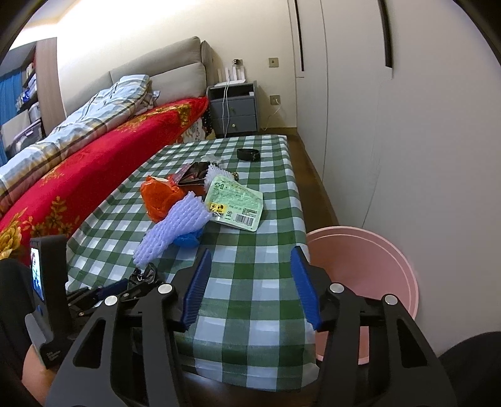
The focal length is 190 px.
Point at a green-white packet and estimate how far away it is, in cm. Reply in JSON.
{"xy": [238, 203], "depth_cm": 32.2}
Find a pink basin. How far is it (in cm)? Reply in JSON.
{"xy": [360, 282], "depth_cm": 35.2}
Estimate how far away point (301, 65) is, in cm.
99.0
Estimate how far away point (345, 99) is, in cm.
47.1
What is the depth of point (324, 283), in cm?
7.7
